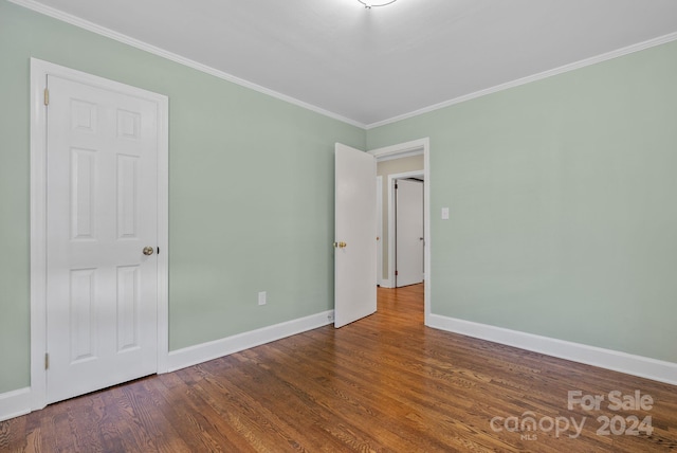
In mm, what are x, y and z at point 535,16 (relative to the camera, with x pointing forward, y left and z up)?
(2104, -1294, 1378)

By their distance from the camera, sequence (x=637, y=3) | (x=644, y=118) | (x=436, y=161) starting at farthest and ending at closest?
1. (x=436, y=161)
2. (x=644, y=118)
3. (x=637, y=3)

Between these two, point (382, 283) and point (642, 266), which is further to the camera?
point (382, 283)

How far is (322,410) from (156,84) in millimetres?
2649

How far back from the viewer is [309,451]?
5.36 feet

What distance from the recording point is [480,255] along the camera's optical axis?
3.29 meters

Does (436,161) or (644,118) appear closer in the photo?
(644,118)

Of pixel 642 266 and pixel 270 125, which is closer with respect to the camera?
pixel 642 266

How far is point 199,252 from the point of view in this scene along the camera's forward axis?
8.87 ft

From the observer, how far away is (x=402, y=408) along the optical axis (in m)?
2.02

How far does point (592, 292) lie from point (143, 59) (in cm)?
402

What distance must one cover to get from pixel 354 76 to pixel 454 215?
1.76 meters

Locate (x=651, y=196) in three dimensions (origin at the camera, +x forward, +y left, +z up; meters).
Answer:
(2.42, -2.36, 0.23)

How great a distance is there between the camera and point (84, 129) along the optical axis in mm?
2156

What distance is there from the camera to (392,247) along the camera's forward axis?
19.3 feet

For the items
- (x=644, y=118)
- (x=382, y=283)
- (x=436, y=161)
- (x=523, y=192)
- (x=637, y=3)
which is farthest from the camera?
(x=382, y=283)

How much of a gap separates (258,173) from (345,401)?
2.13 metres

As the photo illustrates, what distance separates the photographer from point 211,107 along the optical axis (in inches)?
110

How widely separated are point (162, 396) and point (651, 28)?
4209 millimetres

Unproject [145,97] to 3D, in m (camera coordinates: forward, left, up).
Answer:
(2.42, 1.46, 0.97)

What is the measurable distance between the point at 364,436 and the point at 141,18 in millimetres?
2934

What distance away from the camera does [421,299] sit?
16.3 ft

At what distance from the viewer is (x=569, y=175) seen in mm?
2764
